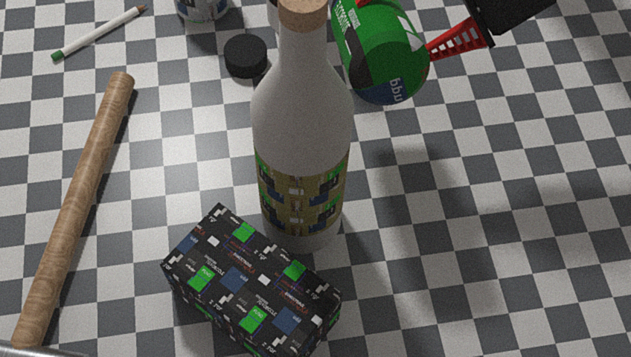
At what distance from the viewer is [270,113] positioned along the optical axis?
1.551ft

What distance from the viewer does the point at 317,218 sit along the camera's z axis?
0.582m

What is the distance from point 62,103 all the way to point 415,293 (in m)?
0.411

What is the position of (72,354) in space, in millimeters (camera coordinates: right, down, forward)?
(-202, 146, 573)

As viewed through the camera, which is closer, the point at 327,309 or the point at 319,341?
the point at 327,309

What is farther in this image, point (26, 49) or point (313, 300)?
point (26, 49)

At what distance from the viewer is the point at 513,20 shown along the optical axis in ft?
1.809

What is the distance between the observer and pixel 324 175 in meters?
0.520

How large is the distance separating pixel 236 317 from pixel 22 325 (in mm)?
189

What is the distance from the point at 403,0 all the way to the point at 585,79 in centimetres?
22.2

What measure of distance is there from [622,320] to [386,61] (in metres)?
0.328

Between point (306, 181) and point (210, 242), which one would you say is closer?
point (306, 181)

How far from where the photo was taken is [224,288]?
1.824 ft

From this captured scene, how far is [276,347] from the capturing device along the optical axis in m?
0.534

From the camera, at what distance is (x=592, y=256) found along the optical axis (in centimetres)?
65.0

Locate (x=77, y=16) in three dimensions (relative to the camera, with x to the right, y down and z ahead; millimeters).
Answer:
(-269, -183, 778)

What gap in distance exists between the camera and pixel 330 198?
1.850ft
